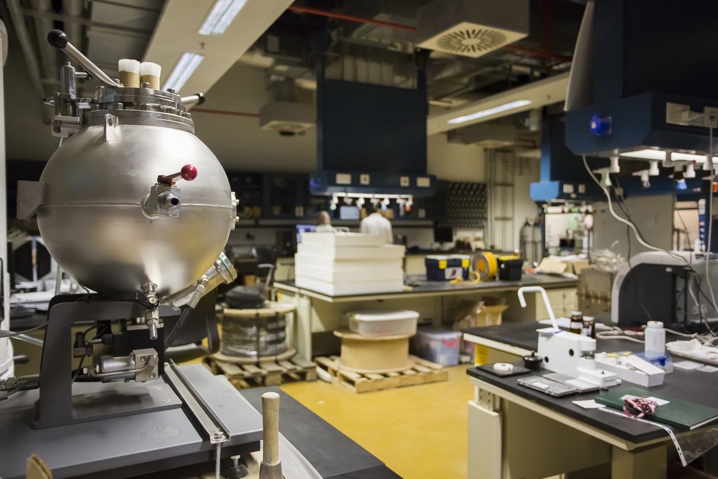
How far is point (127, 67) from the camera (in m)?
1.03
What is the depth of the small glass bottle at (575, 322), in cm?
207.8
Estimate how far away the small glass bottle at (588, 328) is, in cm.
223.4
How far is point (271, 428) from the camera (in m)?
0.84
